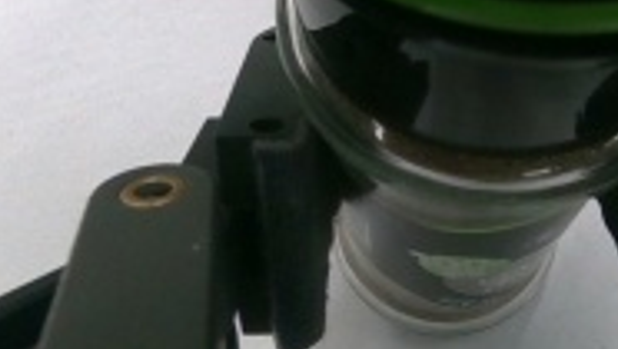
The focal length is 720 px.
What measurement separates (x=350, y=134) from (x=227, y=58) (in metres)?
0.10

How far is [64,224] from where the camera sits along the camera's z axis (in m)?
0.15

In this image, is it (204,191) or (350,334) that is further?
(350,334)

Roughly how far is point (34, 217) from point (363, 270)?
2.96 inches

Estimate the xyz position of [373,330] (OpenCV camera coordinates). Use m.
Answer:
(0.012, 0.029, 0.134)

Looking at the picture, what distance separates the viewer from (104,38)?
0.17 metres

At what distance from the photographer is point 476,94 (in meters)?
0.05

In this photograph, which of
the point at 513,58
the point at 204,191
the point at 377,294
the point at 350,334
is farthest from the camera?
the point at 350,334

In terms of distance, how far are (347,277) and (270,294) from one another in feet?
0.21

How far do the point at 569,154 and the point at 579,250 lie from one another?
0.09 metres

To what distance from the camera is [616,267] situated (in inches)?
5.22

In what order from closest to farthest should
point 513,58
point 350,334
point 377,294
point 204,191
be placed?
point 513,58
point 204,191
point 377,294
point 350,334

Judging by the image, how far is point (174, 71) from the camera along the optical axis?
16.1cm

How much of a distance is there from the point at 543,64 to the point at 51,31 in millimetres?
147

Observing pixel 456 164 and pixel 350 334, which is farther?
pixel 350 334

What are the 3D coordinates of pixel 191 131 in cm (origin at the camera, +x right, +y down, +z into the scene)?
(-2.4, -0.9, 15.4)

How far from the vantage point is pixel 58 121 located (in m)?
0.16

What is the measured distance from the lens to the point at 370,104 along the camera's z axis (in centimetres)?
5.8

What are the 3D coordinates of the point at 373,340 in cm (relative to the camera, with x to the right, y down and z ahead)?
(1.2, 3.0, 13.3)

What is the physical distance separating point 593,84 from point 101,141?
0.12 meters

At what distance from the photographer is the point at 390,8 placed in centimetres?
3.9

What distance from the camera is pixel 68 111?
160 mm
